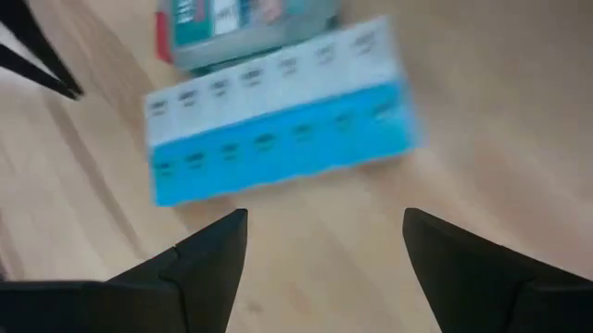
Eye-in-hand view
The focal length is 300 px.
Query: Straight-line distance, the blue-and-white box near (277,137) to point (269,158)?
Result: I get 15 mm.
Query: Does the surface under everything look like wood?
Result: Yes, light-coloured wood.
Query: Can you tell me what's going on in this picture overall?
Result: Two black gripper fingers reach in from the bottom over a light wooden surface. Ahead of them lies a blue-and-white pill organizer with two rows of lettered compartments, with part of a greyish package with teal and red markings just behind it. A dark pointed object pokes in from the upper left, and the picture is somewhat blurry.
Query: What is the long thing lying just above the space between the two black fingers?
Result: It looks like a weekly pill organizer with a white row and a blue row of compartments.
